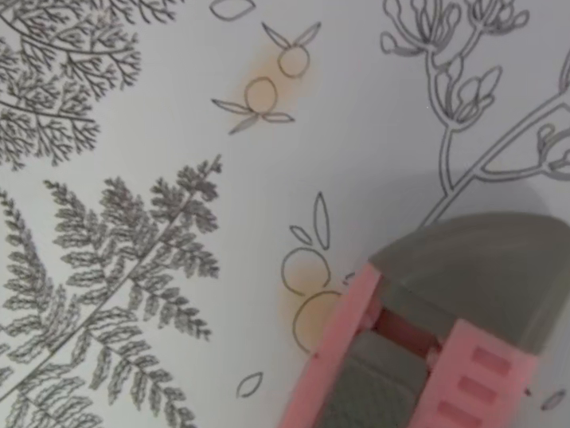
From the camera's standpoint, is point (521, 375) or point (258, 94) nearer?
point (521, 375)

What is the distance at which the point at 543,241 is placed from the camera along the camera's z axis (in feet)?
0.276

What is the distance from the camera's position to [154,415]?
11.9cm

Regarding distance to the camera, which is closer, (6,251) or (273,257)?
(273,257)

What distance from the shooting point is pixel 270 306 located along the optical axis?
10.9cm

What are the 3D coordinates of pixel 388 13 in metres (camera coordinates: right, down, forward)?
(0.020, -0.035, 0.101)

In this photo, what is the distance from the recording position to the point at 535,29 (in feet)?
0.297

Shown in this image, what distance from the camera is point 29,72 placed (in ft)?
0.437

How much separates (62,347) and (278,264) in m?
0.053

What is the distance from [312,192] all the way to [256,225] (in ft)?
0.043

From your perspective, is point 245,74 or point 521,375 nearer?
point 521,375

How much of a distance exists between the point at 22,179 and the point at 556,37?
115 mm

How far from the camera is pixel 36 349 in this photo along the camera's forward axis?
0.430 ft

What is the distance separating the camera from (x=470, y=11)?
0.095m

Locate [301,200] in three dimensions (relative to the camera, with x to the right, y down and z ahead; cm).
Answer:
(0.4, -0.2, 10.7)

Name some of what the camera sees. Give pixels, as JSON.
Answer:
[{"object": "pink art knife", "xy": [462, 420]}]

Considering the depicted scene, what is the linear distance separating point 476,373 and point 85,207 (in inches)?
3.51

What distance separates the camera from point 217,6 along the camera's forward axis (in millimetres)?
116
